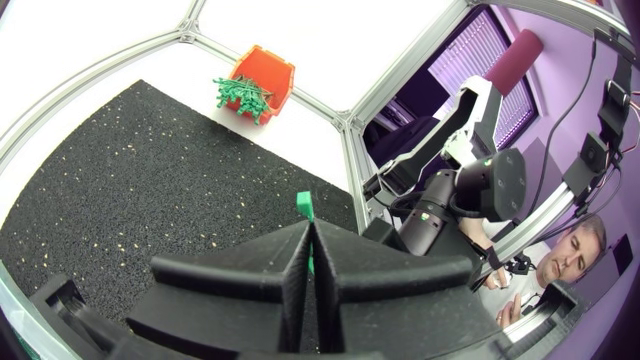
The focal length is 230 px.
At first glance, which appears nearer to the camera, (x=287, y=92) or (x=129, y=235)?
(x=129, y=235)

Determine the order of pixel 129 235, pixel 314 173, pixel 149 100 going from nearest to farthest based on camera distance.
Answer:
pixel 129 235, pixel 149 100, pixel 314 173

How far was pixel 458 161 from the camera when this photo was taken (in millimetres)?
241

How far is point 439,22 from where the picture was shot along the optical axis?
57.4 centimetres

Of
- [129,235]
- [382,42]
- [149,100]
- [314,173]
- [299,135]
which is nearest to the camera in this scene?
[129,235]

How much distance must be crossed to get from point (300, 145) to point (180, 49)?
506 millimetres

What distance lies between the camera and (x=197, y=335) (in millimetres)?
25

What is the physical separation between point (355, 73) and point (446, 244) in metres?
0.712

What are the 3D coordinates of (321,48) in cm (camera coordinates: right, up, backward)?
(3.7, 39.3, -70.6)

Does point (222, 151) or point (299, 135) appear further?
point (299, 135)

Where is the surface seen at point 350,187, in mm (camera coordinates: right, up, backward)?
(107, -65, -600)

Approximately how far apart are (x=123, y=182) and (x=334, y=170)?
506 millimetres

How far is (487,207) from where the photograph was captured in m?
0.153

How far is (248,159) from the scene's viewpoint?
1.421 feet

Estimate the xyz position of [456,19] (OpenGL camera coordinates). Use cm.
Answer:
(51.0, 50.4, -55.2)

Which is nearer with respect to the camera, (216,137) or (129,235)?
(129,235)

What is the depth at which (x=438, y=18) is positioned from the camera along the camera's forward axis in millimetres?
566

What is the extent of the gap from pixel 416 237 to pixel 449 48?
2.853 metres

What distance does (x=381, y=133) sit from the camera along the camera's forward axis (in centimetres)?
131.7

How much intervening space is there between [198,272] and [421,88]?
2.112 m

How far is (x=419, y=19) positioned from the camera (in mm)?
608

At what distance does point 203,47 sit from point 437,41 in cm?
82.0

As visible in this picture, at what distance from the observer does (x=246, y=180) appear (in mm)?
394
